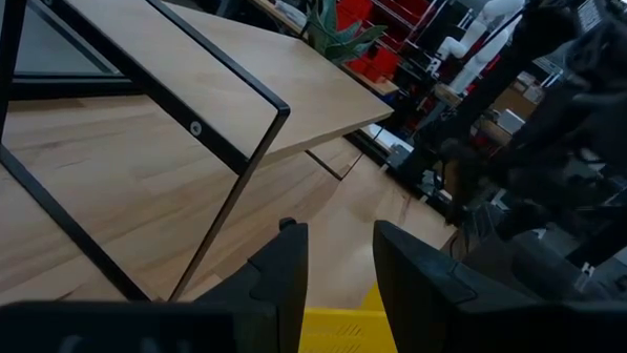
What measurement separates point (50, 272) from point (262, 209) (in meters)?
0.216

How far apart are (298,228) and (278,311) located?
0.037 meters

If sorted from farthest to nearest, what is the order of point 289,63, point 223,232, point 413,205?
1. point 413,205
2. point 289,63
3. point 223,232

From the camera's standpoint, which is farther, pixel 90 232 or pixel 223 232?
pixel 223 232

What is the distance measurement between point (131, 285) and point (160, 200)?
0.319 ft

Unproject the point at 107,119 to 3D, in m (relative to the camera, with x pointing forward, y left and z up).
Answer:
(0.371, 0.226, 0.063)

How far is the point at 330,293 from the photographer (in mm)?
356

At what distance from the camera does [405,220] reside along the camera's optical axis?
611 mm

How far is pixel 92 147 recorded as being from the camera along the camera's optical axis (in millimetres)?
327

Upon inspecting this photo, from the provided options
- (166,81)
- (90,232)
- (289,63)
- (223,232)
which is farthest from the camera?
(289,63)

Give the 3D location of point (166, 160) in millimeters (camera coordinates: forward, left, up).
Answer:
(373, 162, 18)

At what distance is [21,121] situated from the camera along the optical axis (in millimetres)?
303

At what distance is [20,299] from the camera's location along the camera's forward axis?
19.9 centimetres

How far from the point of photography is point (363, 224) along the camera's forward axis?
51.6 centimetres

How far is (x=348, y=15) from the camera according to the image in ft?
7.204

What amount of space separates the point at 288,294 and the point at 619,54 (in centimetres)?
46.6

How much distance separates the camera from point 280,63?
373mm

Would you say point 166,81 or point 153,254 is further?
point 153,254

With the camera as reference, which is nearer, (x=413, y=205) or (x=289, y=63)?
(x=289, y=63)

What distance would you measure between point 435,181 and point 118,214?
0.649 meters

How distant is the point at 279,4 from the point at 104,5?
2.624 m

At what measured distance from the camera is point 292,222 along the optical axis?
41.1 centimetres

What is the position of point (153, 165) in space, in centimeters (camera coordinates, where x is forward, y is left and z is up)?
(35.5, 16.7, 1.1)
